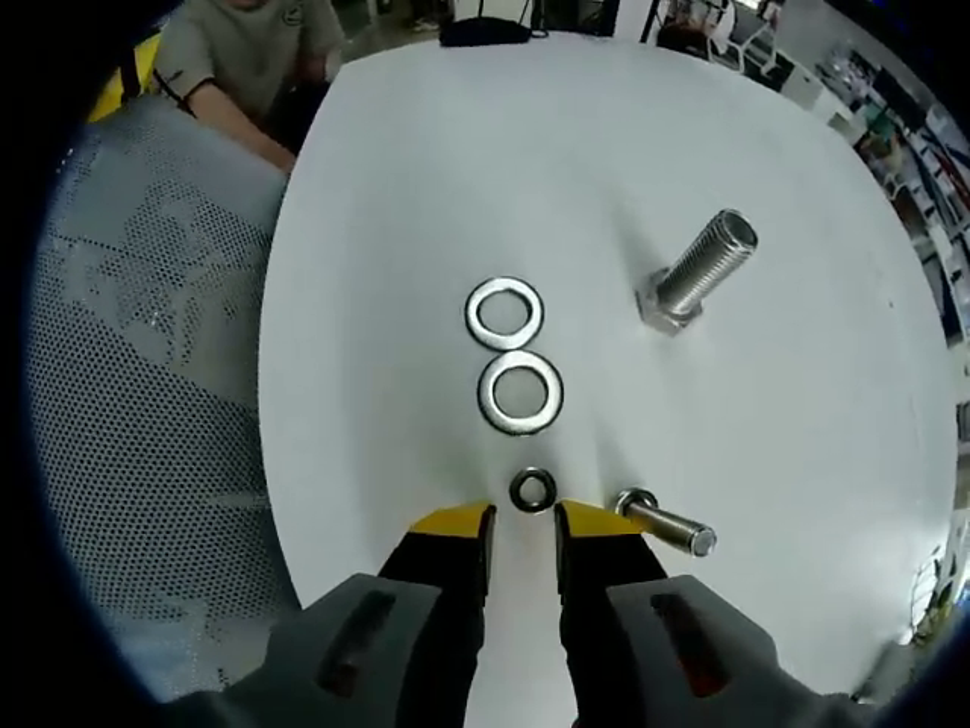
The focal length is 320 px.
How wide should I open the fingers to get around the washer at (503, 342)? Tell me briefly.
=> Something like 34 mm.
